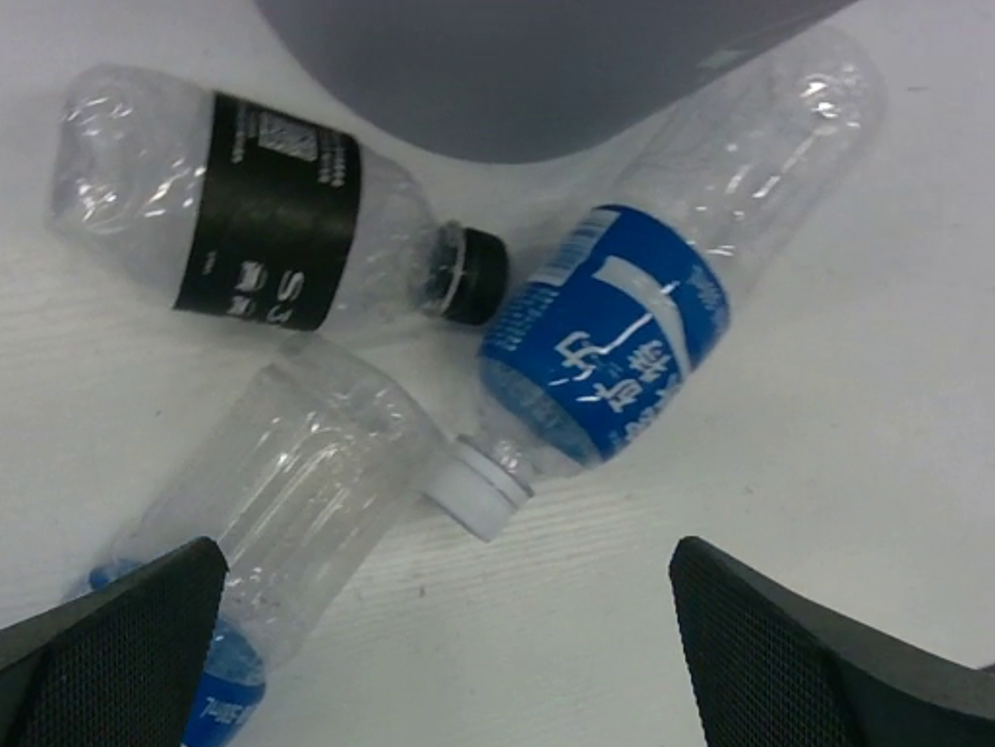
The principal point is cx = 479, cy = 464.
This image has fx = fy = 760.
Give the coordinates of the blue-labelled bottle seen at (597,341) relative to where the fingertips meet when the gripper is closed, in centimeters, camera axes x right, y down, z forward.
(4.5, -6.2, 8.5)
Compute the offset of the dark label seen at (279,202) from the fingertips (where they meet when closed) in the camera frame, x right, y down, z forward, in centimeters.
(-4.6, -9.5, 5.5)
